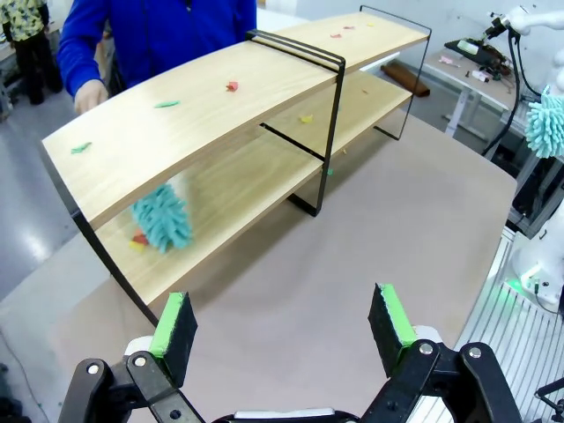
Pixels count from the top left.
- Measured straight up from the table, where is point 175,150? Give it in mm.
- 339 mm
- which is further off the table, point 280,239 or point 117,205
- point 117,205
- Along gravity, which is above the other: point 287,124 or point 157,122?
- point 157,122
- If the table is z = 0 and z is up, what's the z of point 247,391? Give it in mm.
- 0 mm
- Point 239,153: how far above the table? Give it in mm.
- 155 mm
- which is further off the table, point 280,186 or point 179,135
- point 179,135
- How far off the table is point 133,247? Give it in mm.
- 159 mm
